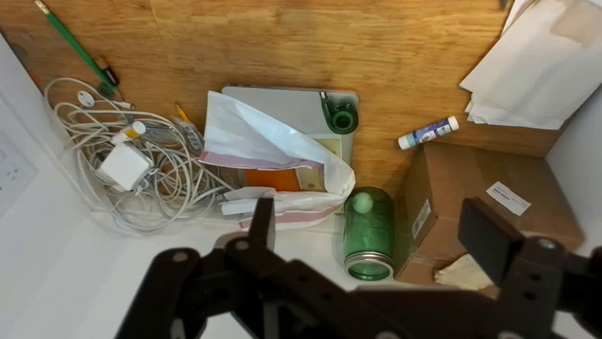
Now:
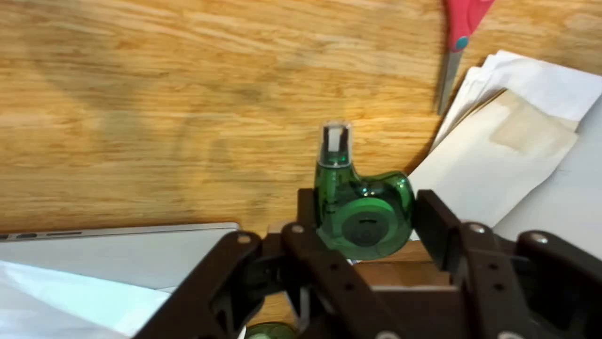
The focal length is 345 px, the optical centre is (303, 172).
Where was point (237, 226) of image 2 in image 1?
[356, 95]
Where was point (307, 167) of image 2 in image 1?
[404, 52]
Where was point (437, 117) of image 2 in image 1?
[503, 13]
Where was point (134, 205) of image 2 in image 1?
[299, 72]
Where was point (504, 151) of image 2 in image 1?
[566, 43]
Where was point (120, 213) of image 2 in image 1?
[291, 77]
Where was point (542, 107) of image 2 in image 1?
[599, 2]
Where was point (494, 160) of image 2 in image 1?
[557, 52]
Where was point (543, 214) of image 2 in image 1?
out of view
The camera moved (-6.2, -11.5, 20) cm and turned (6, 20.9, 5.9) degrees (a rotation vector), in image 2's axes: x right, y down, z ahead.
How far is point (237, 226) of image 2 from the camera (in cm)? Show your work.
Same point in image 1: (356, 95)
Lens distortion: small
With the camera's turn undone = (356, 95) rotated by (-6, -20.9, -5.9) degrees = (223, 133)
Disparity in y = 133 - 226 = -93 px
Pixels from centre = 133 - 172 = -39 px
Depth = (focal length × move down - pixels from centre × move ahead) / disparity = (345 × (-11.5) - (-39) × 20) / (-93) = (-3967.5 - (-780)) / (-93) = -3187.5 / (-93) = 34.3 cm
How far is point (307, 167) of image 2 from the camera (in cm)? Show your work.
Same point in image 1: (404, 52)
Lens distortion: small
With the camera's turn undone = (404, 52) rotated by (-6, -20.9, -5.9) degrees = (264, 92)
Disparity in y = 92 - 167 = -75 px
Pixels from centre = 92 - 172 = -80 px
Depth = (focal length × move down - pixels from centre × move ahead) / disparity = (345 × (-11.5) - (-80) × 20) / (-75) = (-3967.5 - (-1600)) / (-75) = -2367.5 / (-75) = 31.6 cm
